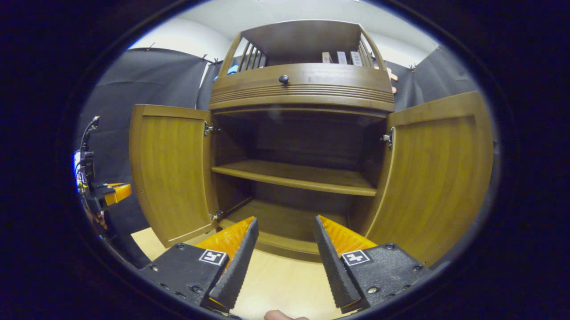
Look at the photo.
Is the spot at pixel column 363, row 162 less than 30 cm away from where the picture was taken? Reply YES or NO. -> NO.
The spot at pixel column 244, row 97 — depth? -> 36.2 cm.
I need to know which is nearer the camera, the spot at pixel column 296, row 164 or the spot at pixel column 358, row 174. -> The spot at pixel column 358, row 174.
Tell me: the spot at pixel column 350, row 164 or the spot at pixel column 209, row 118, which is nearer the camera? -> The spot at pixel column 209, row 118.
90 cm: is the spot at pixel column 352, row 160 farther than that from the camera? Reply YES or NO. -> NO.
what's the real distance the spot at pixel column 358, row 174 to the spot at pixel column 209, row 118 -> 60.4 cm.
Tell me how far it is between the spot at pixel column 350, row 164 and the spot at pixel column 363, row 162. -> 8.7 cm.
